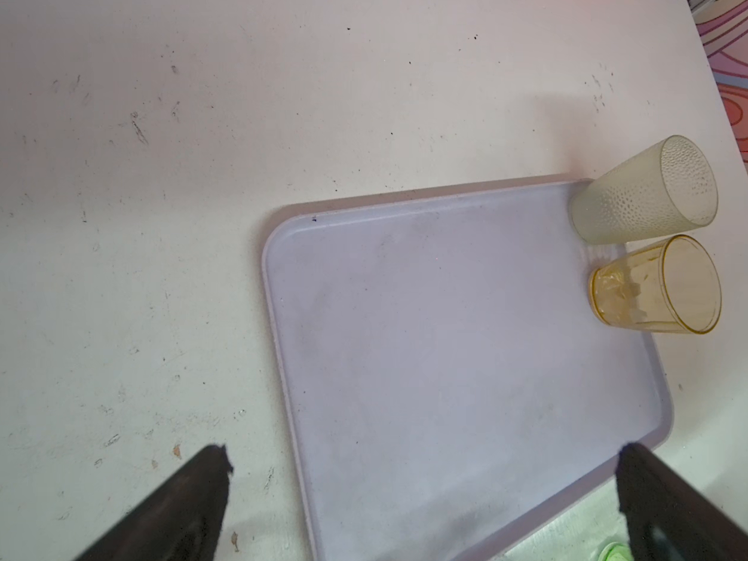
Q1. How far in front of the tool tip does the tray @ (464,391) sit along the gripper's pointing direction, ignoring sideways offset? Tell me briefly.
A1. It's 0.186 m.

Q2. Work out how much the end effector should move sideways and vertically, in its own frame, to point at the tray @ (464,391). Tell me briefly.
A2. Move 0.039 m to the right and 0.167 m down.

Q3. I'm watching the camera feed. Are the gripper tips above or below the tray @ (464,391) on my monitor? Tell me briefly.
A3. In the camera image, the gripper tips are below the tray @ (464,391).

